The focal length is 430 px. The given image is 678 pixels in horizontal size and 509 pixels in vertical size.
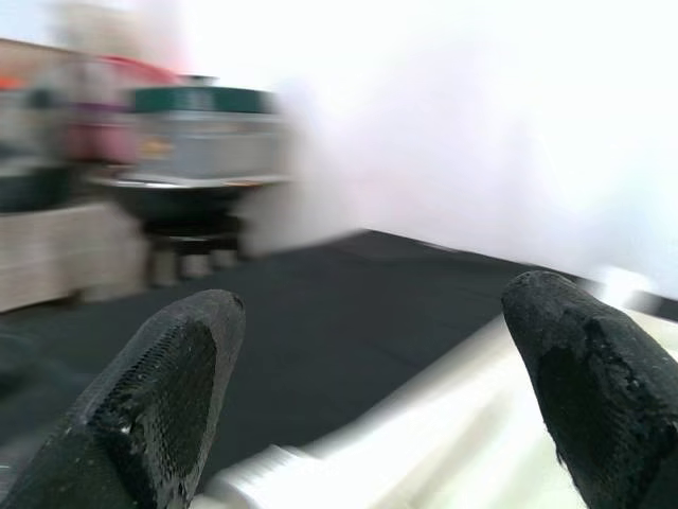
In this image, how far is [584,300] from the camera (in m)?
0.078

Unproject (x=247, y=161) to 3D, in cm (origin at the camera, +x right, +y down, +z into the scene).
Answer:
(-19.0, -18.1, 88.6)

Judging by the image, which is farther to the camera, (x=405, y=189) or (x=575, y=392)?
(x=405, y=189)

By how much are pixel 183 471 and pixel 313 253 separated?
0.665 metres

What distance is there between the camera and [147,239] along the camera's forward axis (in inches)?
37.45

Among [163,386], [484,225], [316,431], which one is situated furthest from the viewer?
[484,225]

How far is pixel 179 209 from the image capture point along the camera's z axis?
0.878 m

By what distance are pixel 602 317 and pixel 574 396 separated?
0.014 metres

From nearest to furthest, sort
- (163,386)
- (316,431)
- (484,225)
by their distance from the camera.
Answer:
(163,386) → (316,431) → (484,225)

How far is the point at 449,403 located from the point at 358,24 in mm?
751

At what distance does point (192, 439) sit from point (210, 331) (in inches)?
0.72

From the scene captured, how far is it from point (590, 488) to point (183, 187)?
0.859m

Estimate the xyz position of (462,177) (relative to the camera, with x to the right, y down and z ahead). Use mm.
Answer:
(224, -131, 781)

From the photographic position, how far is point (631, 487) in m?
0.061

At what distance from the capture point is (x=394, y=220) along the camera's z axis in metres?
0.862

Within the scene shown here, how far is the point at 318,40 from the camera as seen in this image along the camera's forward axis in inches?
34.24

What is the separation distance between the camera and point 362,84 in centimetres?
83.7

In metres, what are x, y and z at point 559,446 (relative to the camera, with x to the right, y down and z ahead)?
(0.040, 0.036, 0.078)

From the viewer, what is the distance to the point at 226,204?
90.4 cm

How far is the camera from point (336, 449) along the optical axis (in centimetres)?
27.7

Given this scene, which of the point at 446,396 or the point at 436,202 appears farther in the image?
the point at 436,202

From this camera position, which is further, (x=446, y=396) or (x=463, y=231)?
(x=463, y=231)

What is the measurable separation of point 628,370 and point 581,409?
1.3 centimetres
